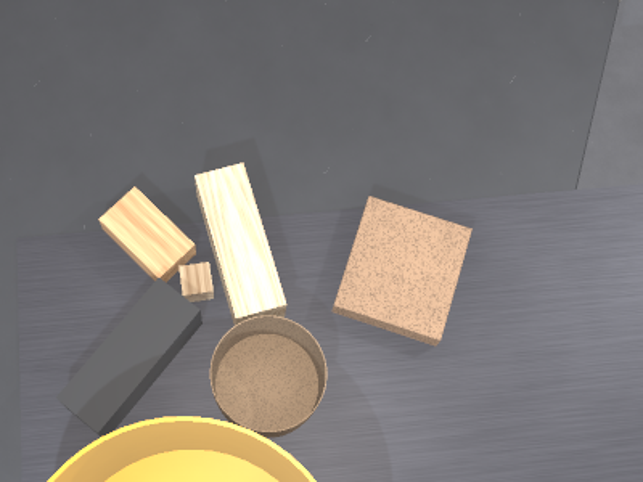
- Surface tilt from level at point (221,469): 0 deg
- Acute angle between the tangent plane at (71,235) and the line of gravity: 83 deg
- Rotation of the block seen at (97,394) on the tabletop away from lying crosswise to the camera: 53 deg
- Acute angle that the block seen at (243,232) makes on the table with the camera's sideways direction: 73 deg
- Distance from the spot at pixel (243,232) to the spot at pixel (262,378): 0.136 meters
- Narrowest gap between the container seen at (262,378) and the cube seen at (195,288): 0.045 meters
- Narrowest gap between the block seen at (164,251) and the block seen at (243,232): 0.016 meters
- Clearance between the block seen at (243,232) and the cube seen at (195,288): 0.008 meters
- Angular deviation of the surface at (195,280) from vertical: 90 deg
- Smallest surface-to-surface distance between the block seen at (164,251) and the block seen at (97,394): 0.006 meters
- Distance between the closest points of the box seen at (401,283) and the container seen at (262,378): 0.042 meters
